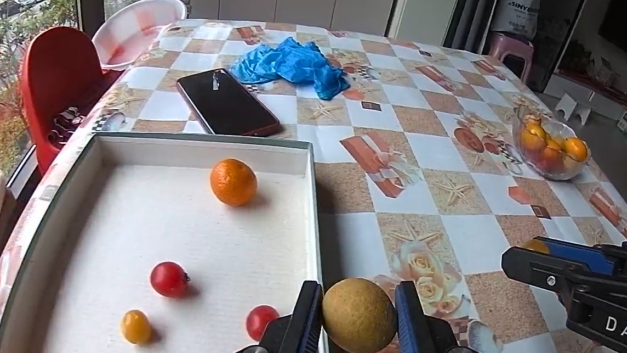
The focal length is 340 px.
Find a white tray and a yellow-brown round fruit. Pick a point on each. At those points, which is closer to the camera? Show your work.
White tray: at (135, 203), depth ~ 23.5 cm
Yellow-brown round fruit: at (360, 320), depth ~ 10.3 cm
Comparison: 10.3 < 23.5
Answer: yellow-brown round fruit
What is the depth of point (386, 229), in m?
0.281
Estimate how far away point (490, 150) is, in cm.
42.1
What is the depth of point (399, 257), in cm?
26.3
